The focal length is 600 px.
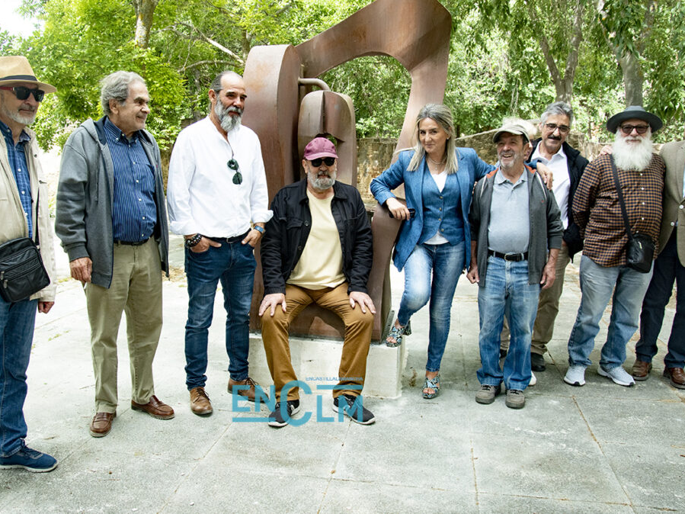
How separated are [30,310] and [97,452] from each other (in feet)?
2.61

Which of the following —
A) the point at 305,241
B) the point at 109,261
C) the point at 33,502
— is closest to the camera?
the point at 33,502

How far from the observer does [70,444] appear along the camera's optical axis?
2.97m

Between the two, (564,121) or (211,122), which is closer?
(211,122)

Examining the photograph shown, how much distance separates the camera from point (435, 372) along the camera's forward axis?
3.79 meters

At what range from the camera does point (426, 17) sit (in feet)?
13.4

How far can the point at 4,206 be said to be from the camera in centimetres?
245

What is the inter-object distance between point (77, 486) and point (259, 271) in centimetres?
171

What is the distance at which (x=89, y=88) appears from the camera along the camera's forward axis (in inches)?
343

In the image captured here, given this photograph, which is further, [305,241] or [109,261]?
[305,241]

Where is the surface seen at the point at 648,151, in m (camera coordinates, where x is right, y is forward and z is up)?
(1.91, 3.90, 0.66)

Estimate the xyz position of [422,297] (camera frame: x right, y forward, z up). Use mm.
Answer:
(478, 3648, -246)

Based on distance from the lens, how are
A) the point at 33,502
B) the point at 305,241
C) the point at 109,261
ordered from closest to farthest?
the point at 33,502 < the point at 109,261 < the point at 305,241

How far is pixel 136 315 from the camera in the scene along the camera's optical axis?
127 inches

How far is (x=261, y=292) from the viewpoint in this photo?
153 inches

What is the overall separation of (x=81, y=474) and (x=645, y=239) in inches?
138

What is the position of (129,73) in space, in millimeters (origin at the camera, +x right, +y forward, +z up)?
(-1101, 3009, 946)

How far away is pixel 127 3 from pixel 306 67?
7.82 meters

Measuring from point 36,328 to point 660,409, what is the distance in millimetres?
4663

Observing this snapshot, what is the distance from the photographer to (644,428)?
3.39 m

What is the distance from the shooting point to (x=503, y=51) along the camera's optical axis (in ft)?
62.4

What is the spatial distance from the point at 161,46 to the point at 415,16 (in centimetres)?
1141

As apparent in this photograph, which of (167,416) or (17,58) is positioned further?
(167,416)
